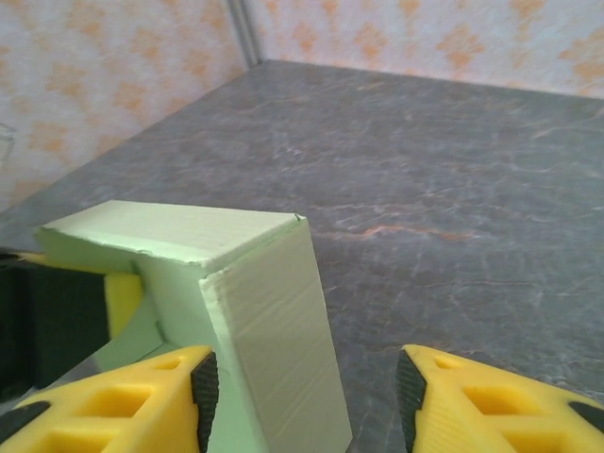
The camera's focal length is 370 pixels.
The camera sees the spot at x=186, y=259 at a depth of 103 millimetres.
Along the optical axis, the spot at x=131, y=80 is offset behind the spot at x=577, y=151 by 294 millimetres.
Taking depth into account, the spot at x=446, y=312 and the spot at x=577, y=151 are 211 millimetres apart.
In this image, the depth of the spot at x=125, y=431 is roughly 55 millimetres.
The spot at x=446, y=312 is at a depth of 242 millimetres.
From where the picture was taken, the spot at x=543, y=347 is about 212 millimetres away.
